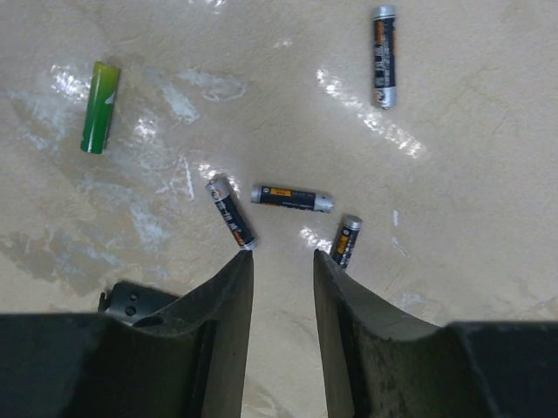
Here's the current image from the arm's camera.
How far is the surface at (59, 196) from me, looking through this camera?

approx. 18.5 cm

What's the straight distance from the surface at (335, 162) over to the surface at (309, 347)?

approx. 12.4 cm

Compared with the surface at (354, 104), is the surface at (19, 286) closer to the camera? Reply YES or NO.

NO

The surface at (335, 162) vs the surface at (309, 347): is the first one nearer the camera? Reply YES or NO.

YES

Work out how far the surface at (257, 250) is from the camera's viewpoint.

approx. 19.7 cm

